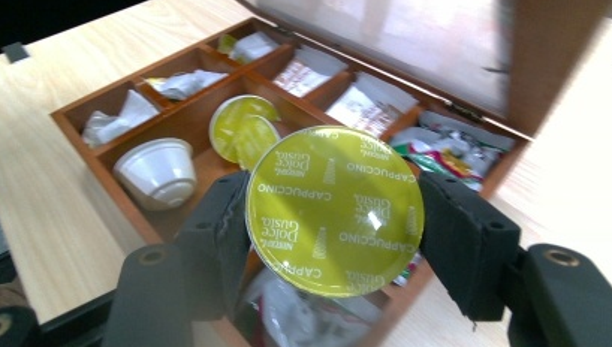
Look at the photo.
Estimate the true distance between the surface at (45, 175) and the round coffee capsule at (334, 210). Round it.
Around 29 cm.

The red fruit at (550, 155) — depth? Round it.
Not found.

